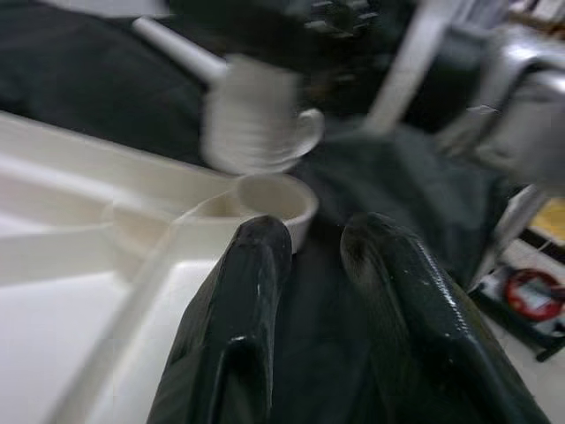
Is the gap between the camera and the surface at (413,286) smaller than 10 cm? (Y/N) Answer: Y
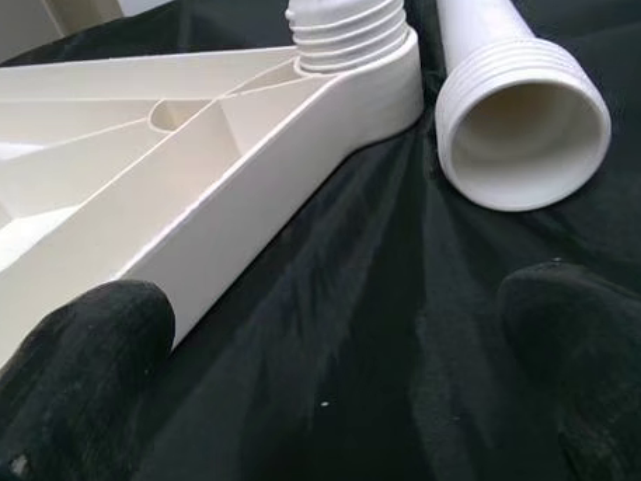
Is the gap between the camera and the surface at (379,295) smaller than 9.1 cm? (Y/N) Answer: N
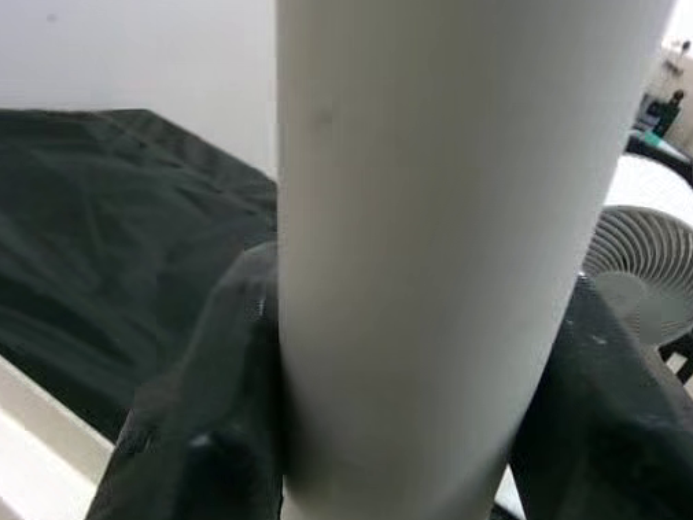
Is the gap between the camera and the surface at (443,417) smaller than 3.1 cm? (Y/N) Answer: N
